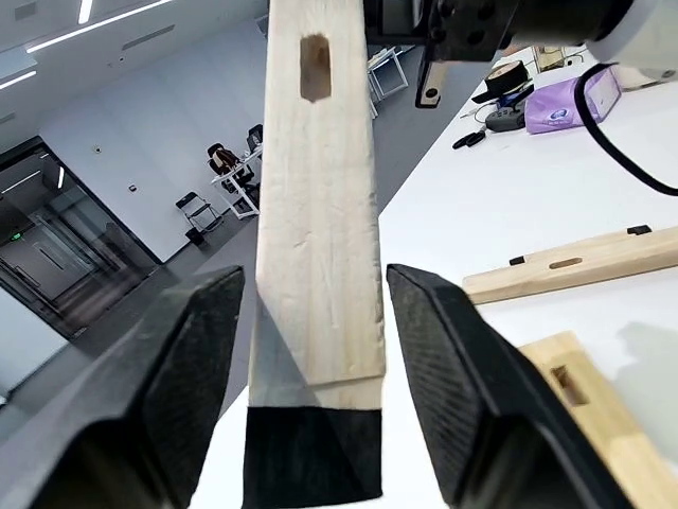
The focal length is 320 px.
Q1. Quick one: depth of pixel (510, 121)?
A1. I'd say 76.5 cm.

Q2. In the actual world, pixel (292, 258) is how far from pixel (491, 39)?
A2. Roughly 13.3 cm.

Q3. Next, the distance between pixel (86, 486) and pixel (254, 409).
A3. They're about 3.6 cm apart.

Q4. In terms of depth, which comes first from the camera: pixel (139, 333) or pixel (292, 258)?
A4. The closer one is pixel (139, 333).

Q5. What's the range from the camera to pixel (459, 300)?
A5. 6.8 cm or so.

